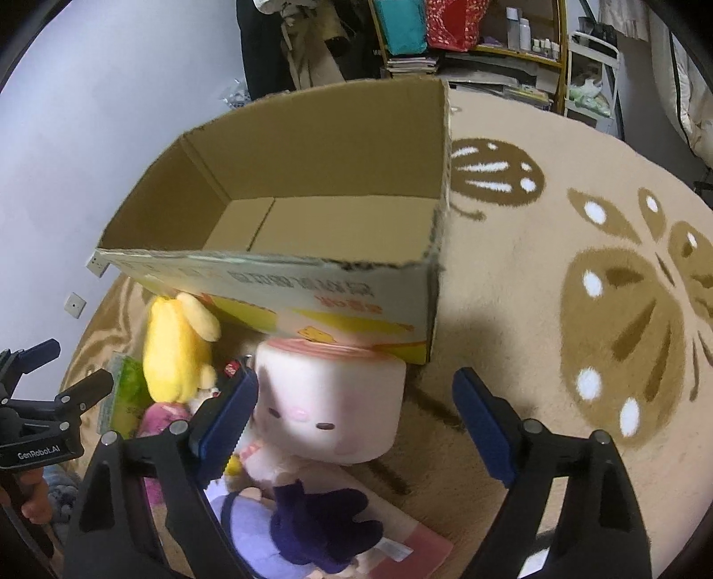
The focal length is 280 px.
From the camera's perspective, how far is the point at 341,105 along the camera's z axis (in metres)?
0.160

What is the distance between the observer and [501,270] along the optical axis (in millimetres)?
179

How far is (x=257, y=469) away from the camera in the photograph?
0.134m

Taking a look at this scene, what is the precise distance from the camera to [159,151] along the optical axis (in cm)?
77.6

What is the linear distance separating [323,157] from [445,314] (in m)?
0.158

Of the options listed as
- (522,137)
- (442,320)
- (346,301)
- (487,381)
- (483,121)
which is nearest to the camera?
(346,301)

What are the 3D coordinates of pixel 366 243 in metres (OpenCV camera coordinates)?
(0.009, -0.041, 0.214)

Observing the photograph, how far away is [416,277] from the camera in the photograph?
0.238 ft

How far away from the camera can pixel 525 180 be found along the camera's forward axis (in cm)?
21.4

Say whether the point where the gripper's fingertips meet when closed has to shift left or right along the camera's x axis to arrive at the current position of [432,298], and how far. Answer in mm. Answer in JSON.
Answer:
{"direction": "right", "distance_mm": 23}

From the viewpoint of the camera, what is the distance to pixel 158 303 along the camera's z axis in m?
0.158

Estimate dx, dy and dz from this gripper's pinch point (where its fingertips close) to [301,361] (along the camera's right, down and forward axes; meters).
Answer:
(-0.025, -0.007, -0.011)

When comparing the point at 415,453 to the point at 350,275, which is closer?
the point at 350,275

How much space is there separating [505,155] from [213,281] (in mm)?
295

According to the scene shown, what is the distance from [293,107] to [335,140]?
4.3 centimetres

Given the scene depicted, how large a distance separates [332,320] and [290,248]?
128 millimetres

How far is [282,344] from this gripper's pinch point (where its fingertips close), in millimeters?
43

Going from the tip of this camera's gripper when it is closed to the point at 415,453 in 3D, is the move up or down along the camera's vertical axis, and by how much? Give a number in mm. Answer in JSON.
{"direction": "down", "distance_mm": 55}

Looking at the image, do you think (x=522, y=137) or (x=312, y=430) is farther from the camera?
(x=522, y=137)

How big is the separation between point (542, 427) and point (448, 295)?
12.4 centimetres

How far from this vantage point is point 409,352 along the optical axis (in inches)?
5.66

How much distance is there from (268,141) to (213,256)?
0.539 ft

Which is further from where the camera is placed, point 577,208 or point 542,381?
point 577,208

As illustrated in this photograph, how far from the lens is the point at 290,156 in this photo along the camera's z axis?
214 millimetres

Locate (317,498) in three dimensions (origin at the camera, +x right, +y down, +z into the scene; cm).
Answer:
(-1.8, 9.5, 10.2)

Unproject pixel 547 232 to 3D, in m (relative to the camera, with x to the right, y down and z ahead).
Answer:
(0.157, -0.052, 0.183)

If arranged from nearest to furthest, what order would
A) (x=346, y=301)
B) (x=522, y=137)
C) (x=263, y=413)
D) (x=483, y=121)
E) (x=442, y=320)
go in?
(x=346, y=301), (x=263, y=413), (x=442, y=320), (x=522, y=137), (x=483, y=121)
